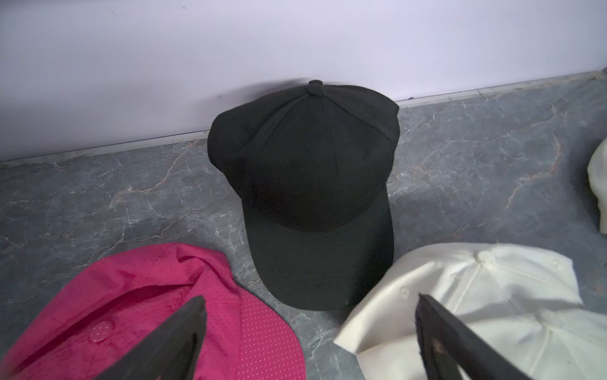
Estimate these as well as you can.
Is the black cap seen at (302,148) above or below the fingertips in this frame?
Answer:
above
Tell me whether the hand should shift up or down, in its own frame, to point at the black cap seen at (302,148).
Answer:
up
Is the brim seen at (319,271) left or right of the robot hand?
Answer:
right
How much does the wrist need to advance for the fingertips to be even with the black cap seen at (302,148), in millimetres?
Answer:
118 millimetres
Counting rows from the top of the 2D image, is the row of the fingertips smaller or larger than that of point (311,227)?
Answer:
larger
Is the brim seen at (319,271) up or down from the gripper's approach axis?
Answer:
down
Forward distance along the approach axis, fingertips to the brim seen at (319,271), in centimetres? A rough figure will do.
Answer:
11 centimetres
